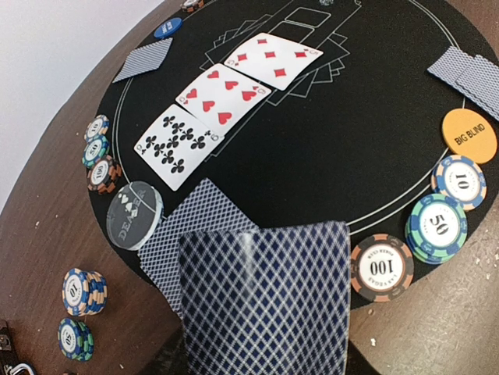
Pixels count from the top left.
Prompt: How far do the arm's fingertips sit from the orange disc at (470,137)?
A: 19.3cm B: 42.2cm
Response: A

